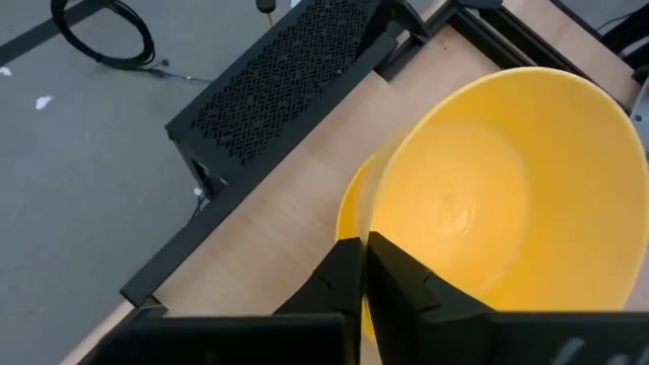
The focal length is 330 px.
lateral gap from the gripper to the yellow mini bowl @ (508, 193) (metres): 0.078 right
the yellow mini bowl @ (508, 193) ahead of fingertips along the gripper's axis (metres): 0.052
